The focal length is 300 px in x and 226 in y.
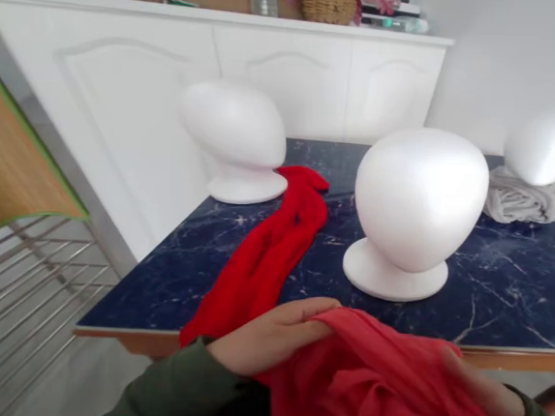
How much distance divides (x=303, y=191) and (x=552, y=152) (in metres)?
0.514

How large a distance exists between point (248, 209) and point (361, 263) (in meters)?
0.294

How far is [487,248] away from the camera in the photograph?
1.566 feet

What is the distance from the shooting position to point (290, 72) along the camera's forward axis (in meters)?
0.899

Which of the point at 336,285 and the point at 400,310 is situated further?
the point at 336,285

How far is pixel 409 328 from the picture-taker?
0.365 m

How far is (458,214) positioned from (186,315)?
360 millimetres

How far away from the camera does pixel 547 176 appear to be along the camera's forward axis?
18.71 inches

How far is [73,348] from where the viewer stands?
1.420 meters

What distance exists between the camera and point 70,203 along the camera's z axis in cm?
104.3

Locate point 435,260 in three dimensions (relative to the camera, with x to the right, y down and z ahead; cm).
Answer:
(17.1, 7.8, 30.7)

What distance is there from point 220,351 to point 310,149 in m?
0.764

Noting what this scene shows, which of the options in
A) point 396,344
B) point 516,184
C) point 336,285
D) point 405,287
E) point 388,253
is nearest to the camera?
point 396,344

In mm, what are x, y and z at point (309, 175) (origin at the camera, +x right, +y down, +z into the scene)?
(75, -100, 720)

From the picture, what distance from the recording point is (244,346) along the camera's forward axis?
0.263m

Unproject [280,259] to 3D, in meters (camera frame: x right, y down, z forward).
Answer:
(0.008, 0.104, 0.490)

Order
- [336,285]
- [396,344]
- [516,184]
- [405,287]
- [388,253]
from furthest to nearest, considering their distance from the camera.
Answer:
[516,184]
[336,285]
[405,287]
[388,253]
[396,344]

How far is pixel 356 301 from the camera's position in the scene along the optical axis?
16.43 inches

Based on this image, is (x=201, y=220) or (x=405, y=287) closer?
(x=405, y=287)

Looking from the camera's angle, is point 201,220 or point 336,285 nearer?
point 336,285

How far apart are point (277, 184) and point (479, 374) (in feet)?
1.791

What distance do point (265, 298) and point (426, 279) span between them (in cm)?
21.8

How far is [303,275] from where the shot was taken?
46.9 centimetres
